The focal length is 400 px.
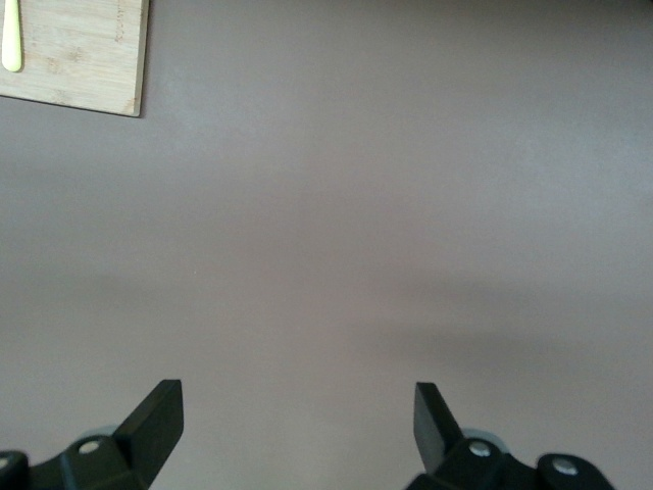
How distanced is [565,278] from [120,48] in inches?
26.94

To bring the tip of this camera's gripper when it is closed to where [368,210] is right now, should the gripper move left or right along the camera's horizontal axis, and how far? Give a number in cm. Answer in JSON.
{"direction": "right", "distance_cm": 6.6}

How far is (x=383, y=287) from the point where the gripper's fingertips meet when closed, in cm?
41.6

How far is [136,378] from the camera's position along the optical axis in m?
0.602

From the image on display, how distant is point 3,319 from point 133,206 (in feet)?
0.889

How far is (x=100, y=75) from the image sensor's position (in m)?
0.516

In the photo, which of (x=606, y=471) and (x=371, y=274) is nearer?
(x=371, y=274)

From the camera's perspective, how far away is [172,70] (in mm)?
526

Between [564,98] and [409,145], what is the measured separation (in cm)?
21.4

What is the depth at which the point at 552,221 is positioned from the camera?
0.549 meters

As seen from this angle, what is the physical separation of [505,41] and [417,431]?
1.758 ft

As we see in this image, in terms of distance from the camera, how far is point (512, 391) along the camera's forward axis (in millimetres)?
593

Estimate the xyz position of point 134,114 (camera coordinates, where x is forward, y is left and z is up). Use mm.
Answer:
(527, 262, 177)

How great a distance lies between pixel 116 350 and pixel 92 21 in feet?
1.501

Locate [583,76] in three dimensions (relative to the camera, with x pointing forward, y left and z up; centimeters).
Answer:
(51.6, -33.5, 22.5)

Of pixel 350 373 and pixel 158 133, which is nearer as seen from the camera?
pixel 158 133

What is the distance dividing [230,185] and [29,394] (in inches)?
18.14

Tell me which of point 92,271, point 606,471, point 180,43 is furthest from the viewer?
point 606,471

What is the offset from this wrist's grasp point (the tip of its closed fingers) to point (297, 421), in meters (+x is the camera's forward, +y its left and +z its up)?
(0.445, 0.038, -0.210)

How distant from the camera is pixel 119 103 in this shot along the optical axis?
1.714 ft

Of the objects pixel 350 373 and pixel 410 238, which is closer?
pixel 410 238

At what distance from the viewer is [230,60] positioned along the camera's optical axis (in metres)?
0.522

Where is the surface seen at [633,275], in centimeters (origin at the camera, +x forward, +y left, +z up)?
(55.9, -43.5, -4.1)

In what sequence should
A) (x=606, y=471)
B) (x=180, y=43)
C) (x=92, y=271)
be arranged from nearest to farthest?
(x=180, y=43) → (x=92, y=271) → (x=606, y=471)

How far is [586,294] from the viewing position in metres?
0.565

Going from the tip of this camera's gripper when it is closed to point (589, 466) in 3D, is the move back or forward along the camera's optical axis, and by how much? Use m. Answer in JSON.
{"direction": "back", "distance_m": 0.068}

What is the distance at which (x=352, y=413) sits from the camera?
0.605 metres
